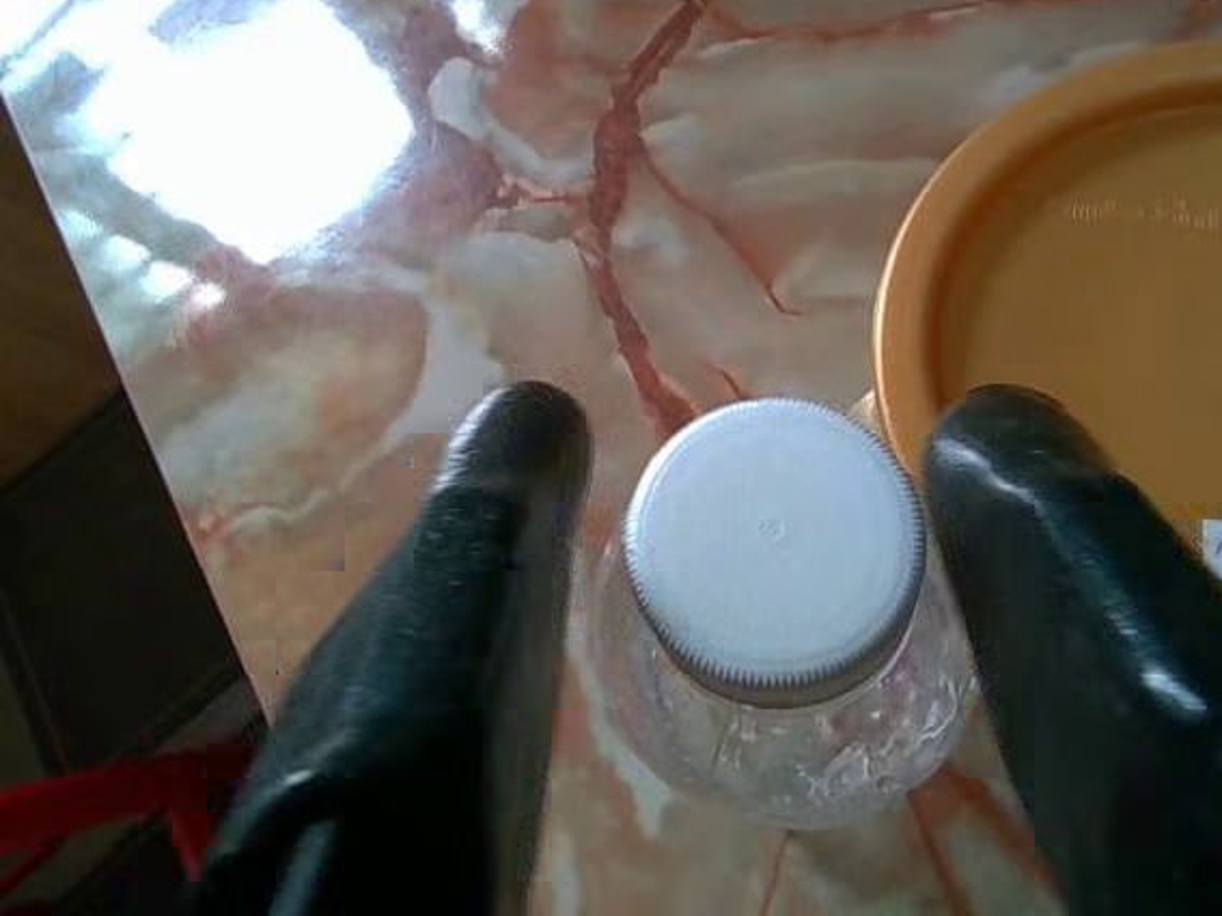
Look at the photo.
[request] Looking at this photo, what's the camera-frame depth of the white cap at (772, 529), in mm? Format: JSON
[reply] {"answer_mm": 92}
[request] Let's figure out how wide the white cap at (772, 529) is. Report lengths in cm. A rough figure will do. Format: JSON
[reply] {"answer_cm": 3}
